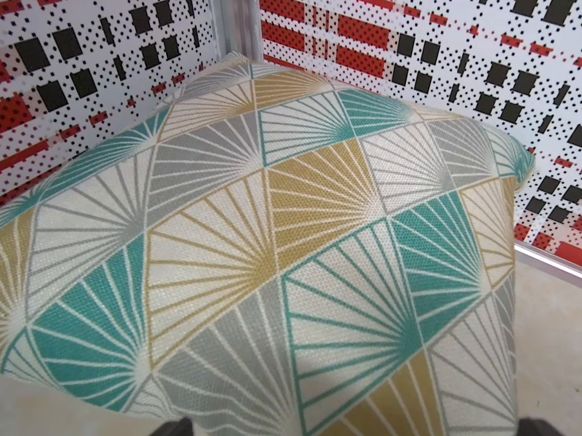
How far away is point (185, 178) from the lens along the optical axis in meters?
0.232

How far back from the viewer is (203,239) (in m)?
0.201

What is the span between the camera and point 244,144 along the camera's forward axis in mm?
250

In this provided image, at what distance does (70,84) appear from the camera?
14.85 inches

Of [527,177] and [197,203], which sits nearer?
[197,203]

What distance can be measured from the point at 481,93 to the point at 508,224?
0.644 feet

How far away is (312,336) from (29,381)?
17.3 centimetres

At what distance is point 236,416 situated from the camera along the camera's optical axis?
17.2 centimetres

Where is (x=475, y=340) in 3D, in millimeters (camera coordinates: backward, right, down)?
(-176, 102, 64)

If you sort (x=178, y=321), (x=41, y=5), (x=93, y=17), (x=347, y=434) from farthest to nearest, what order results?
(x=93, y=17) > (x=41, y=5) > (x=178, y=321) > (x=347, y=434)

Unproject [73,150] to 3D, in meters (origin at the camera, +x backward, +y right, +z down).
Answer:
(-0.402, -0.215, -0.062)

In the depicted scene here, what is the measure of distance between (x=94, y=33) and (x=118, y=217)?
0.239 m

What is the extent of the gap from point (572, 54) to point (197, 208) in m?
0.378

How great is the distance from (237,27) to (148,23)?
115 millimetres

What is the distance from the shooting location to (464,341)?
0.172 m

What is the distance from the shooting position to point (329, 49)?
1.538ft

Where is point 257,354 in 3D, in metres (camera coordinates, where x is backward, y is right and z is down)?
(-0.170, -0.015, 0.062)

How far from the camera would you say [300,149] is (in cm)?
24.3

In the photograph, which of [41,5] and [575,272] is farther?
[575,272]

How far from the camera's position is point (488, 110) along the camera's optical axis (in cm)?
39.2

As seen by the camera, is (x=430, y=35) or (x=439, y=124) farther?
(x=430, y=35)

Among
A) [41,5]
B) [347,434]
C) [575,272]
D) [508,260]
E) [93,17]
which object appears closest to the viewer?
[347,434]

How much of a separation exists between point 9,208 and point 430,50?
405 millimetres
